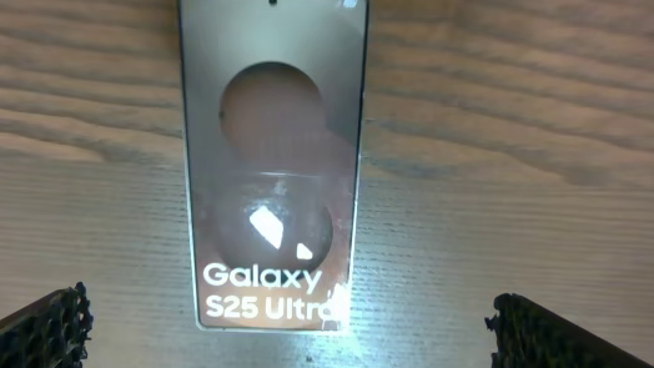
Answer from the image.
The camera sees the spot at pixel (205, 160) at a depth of 17.6 cm.
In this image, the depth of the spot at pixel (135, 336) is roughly 21.3 cm.
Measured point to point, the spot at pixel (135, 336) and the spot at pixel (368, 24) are 19.5 cm apart.
